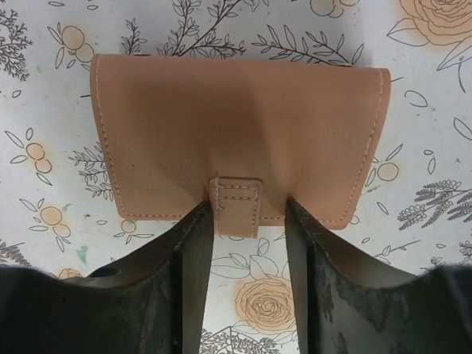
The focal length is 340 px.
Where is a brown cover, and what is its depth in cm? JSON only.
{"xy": [274, 123], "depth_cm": 12.8}
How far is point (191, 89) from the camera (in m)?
0.12
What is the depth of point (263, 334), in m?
0.20
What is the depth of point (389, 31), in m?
0.13
